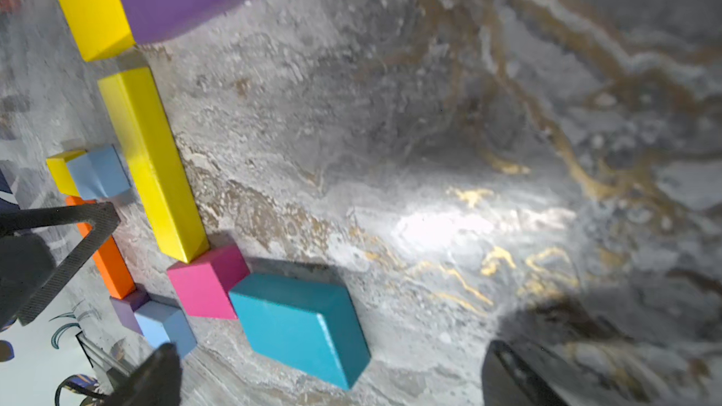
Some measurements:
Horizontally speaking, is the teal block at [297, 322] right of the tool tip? no
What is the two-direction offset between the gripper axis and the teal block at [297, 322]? The in-plane displacement from the gripper axis to the teal block at [297, 322] amounts to 0.01 m left and 0.02 m down.
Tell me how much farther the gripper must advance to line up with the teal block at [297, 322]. Ignoring sideways offset, the teal block at [297, 322] is ahead of the fingertips along the approach axis by 0.03 m.
